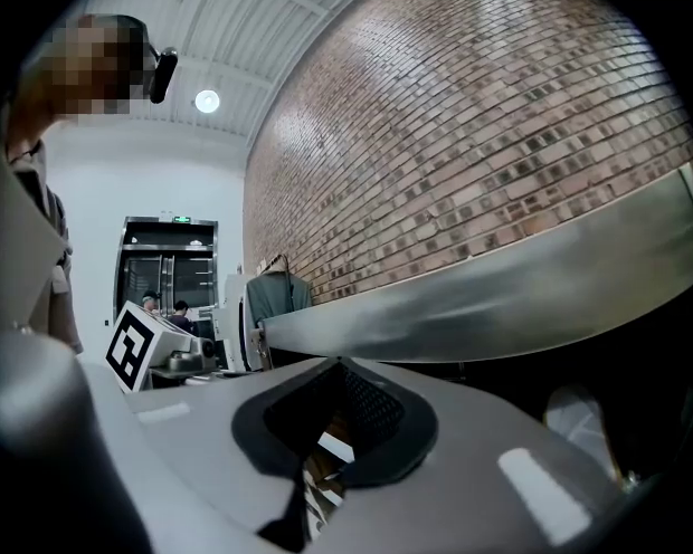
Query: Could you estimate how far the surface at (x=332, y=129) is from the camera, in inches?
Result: about 39.9 inches
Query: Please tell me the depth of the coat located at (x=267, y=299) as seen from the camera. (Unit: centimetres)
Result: about 96.8 centimetres
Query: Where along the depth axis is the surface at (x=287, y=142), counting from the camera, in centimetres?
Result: about 159.8 centimetres
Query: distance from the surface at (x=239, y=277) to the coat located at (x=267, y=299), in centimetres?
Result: about 166.3 centimetres
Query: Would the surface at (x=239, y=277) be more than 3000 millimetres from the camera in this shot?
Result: no
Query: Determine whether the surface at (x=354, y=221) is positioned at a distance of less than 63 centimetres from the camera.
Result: no
